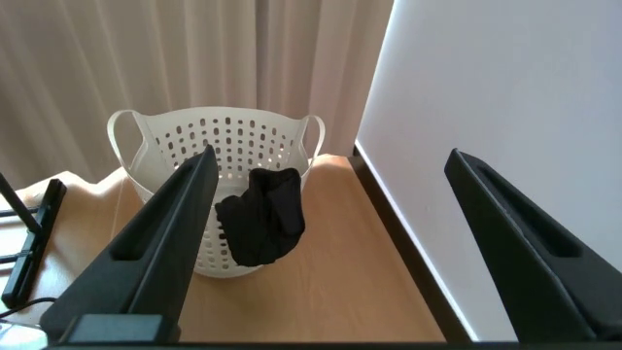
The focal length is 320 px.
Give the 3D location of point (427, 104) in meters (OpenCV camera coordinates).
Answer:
(0.296, -0.182, 0.796)

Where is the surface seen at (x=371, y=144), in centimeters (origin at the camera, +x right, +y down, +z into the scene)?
(21.2, -11.0, 109.0)

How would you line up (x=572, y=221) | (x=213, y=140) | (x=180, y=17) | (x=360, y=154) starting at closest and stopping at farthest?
1. (x=572, y=221)
2. (x=180, y=17)
3. (x=213, y=140)
4. (x=360, y=154)

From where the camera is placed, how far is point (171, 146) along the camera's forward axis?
831mm

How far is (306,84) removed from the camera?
976mm

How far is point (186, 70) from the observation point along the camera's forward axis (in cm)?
79.7

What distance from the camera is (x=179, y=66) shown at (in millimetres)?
810

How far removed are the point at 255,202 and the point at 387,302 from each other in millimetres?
495

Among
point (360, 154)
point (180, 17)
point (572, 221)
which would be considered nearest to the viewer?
point (572, 221)

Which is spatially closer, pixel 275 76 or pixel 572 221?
pixel 572 221

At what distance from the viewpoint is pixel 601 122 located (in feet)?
1.44

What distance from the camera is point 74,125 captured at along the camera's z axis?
2.774 ft

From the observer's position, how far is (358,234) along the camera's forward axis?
101.8 cm

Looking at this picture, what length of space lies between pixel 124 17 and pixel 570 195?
3.166ft

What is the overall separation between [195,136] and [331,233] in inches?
19.84

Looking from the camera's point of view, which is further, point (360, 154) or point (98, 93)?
point (360, 154)

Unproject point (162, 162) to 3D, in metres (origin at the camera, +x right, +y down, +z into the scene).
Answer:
(-0.386, -0.034, 0.818)

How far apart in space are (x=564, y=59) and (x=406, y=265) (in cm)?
65.3

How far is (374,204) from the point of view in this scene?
43.73 inches

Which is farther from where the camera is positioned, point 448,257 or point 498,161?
point 448,257

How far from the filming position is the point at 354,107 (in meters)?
1.09

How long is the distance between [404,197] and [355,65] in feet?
1.44

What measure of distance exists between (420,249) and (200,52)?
781 millimetres
